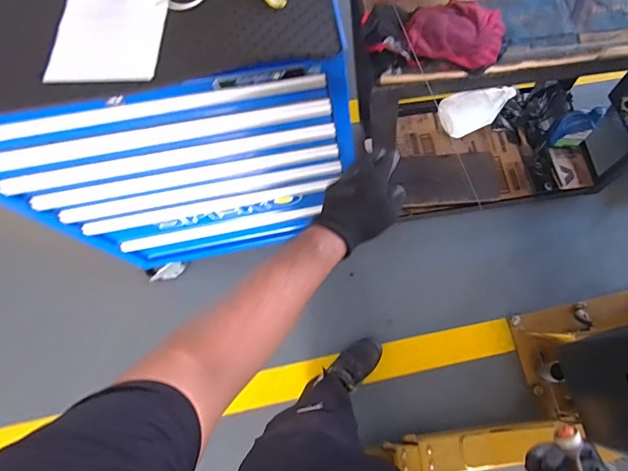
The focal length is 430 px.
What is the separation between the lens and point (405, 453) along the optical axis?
4.027 ft

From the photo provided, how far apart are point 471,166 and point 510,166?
0.146m

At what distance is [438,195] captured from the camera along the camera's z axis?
150.5 cm

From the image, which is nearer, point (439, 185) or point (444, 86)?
point (444, 86)

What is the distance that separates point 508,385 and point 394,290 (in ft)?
1.583

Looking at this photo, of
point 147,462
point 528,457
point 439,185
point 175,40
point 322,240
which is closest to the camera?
point 147,462

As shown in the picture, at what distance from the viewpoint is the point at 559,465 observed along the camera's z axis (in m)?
0.364

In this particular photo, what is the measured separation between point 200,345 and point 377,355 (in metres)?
1.015

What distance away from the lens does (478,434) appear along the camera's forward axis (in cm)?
120.2

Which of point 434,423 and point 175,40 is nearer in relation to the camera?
point 175,40

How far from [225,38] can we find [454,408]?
123.7 cm

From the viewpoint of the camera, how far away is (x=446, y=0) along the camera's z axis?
0.810m

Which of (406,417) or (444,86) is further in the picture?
(406,417)

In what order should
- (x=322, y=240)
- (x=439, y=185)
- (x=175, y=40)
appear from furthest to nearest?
(x=439, y=185) → (x=175, y=40) → (x=322, y=240)

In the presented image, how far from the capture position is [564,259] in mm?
1359

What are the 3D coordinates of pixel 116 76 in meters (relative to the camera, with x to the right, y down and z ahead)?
(-0.271, -0.227, 0.656)

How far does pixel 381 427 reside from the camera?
1337mm

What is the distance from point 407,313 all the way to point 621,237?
810 millimetres

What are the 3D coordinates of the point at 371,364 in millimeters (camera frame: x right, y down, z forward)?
(187, 394, 1327)

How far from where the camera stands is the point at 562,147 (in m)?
1.463

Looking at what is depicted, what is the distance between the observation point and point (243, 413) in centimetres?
137.5

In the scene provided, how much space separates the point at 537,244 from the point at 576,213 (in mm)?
178

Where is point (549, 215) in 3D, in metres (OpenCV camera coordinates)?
(0.834, -0.070, 1.394)
